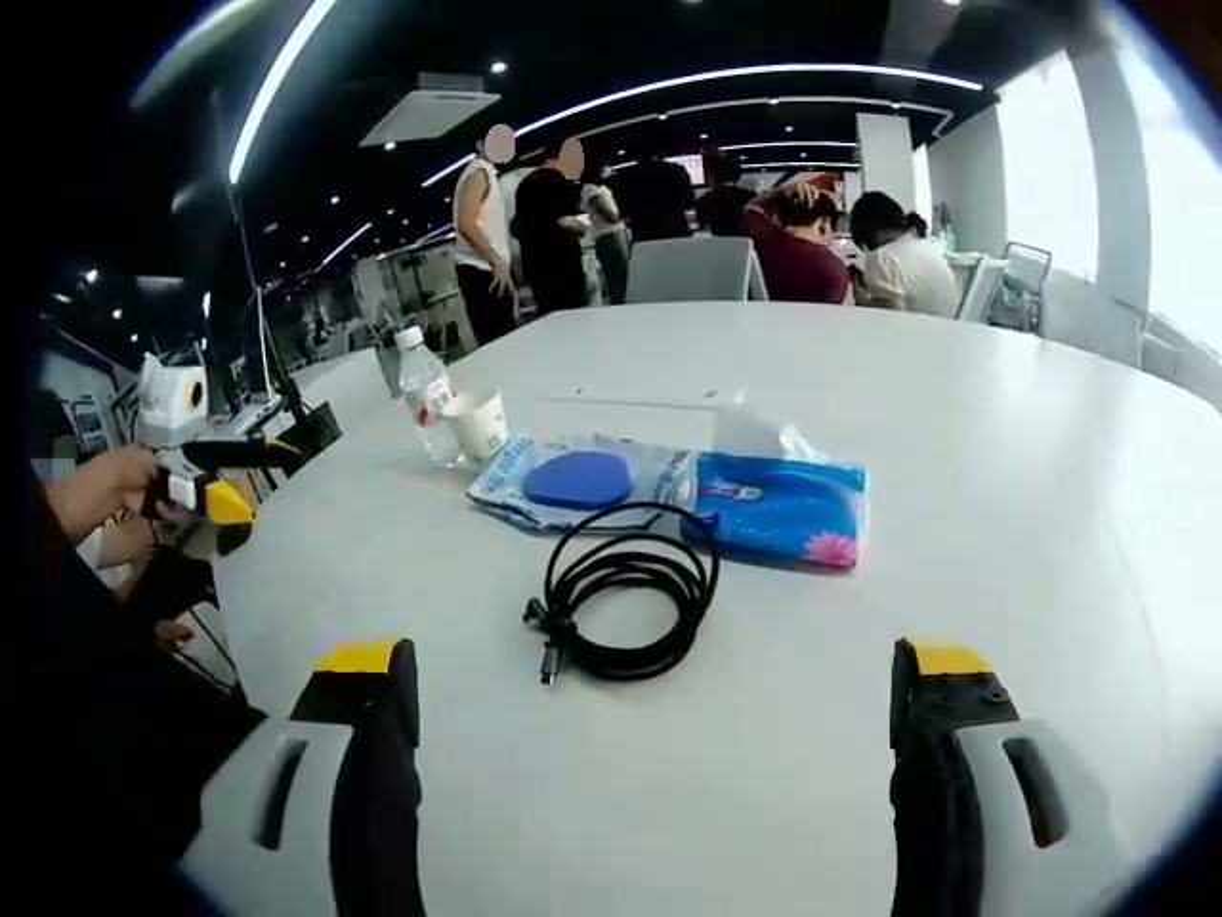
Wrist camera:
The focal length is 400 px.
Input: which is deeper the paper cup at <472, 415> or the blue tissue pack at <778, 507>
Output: paper cup
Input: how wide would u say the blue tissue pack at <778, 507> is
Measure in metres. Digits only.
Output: 0.071
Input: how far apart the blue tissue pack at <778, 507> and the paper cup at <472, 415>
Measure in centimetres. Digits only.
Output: 32.0
